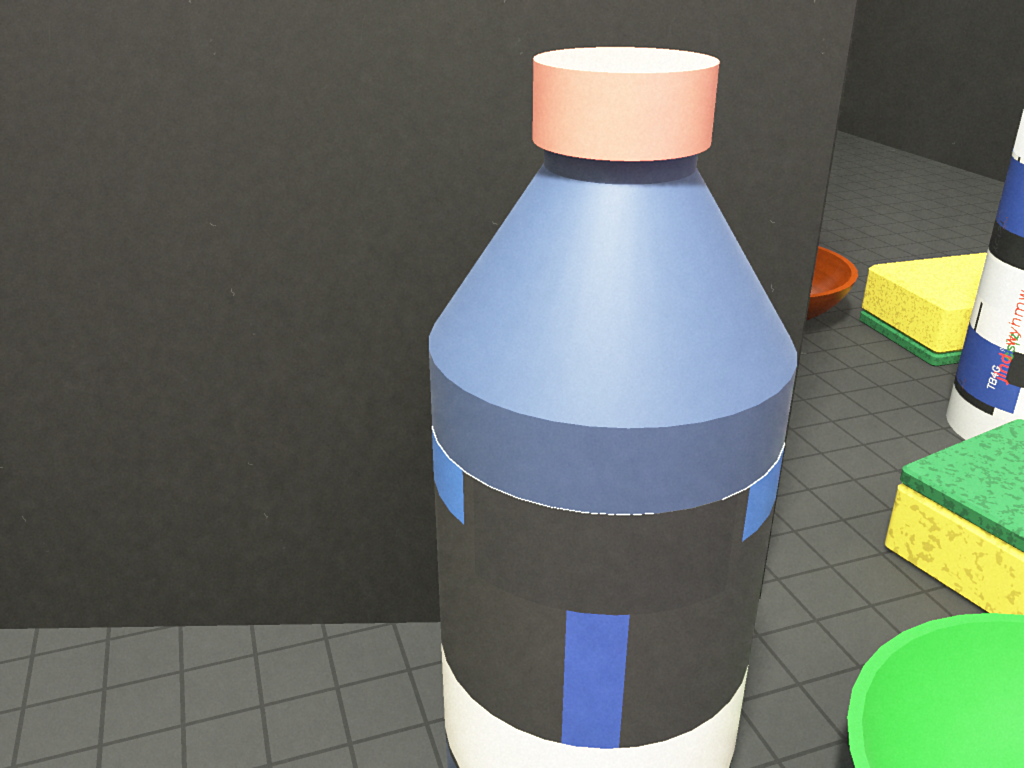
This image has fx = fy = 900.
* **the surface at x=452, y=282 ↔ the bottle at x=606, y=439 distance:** 8.8 cm.
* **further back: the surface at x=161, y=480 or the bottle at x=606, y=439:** The surface at x=161, y=480.
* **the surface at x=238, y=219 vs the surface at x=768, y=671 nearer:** The surface at x=238, y=219.
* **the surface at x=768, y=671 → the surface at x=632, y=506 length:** 12.8 cm.
